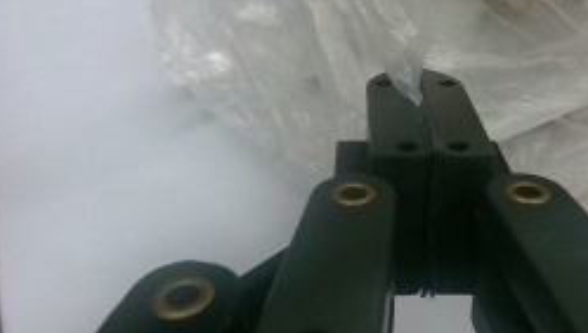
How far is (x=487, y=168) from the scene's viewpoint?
82mm

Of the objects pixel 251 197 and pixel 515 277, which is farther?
pixel 251 197

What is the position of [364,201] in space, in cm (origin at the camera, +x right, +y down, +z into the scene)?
(1.1, 0.5, 7.6)

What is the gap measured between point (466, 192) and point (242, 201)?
108 millimetres

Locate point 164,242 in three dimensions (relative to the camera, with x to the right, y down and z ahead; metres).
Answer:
(-0.040, 0.024, 0.175)

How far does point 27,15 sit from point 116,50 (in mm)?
47

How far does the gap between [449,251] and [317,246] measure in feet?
0.099

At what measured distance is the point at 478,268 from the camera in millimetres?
84

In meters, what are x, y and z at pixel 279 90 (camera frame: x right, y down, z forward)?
(-0.004, -0.027, 0.185)

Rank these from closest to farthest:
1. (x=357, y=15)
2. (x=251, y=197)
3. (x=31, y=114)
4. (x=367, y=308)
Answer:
(x=367, y=308), (x=357, y=15), (x=251, y=197), (x=31, y=114)

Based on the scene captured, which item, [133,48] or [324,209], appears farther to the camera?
[133,48]

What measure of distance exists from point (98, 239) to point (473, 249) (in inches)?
5.18

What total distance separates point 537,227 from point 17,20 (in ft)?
0.771

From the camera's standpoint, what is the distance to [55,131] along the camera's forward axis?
7.92 inches

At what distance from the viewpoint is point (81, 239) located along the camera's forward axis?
17.8 cm

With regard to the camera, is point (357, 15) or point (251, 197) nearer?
point (357, 15)

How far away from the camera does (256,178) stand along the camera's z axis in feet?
0.607

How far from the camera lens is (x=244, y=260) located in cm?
17.0

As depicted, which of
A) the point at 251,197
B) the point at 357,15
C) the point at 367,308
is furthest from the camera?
the point at 251,197

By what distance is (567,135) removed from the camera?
15.4 centimetres

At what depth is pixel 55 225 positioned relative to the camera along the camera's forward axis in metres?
0.181

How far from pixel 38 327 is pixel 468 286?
0.430 feet

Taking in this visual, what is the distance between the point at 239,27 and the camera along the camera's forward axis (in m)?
0.193
